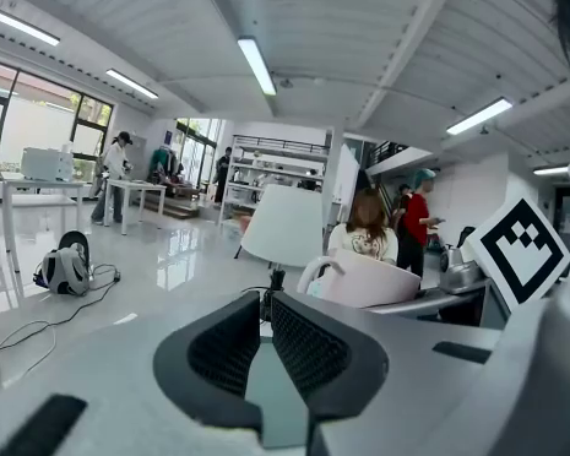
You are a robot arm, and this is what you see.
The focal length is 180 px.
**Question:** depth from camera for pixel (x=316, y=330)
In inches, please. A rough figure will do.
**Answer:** Roughly 3 in from the viewpoint.

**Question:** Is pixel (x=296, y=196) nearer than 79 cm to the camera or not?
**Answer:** Yep.

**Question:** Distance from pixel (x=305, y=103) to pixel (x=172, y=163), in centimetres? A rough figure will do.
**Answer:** About 386 cm, straight-line.

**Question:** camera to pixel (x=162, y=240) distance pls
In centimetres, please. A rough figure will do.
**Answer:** About 238 cm.

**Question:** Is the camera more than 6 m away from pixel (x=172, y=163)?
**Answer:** Nope.

